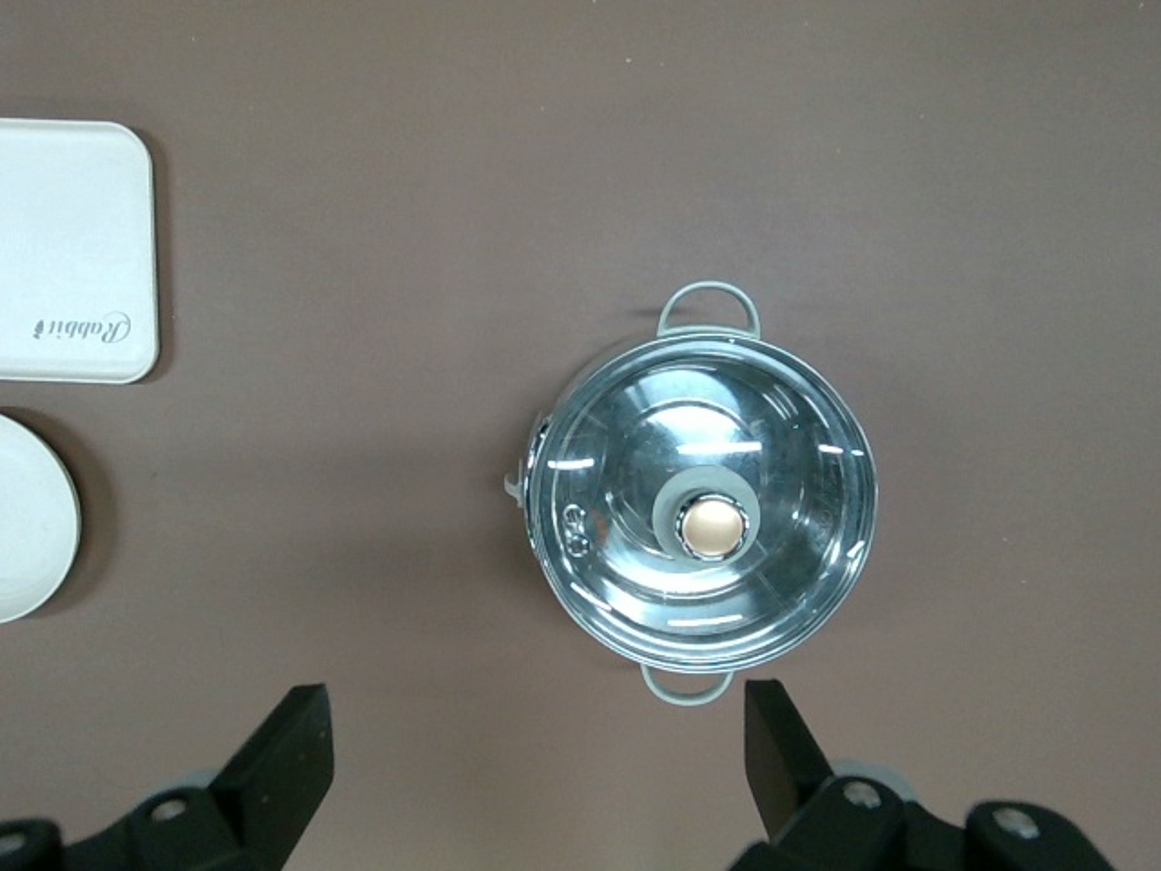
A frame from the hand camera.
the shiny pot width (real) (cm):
23.8
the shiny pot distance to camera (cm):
44.6
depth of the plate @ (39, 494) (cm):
62.4
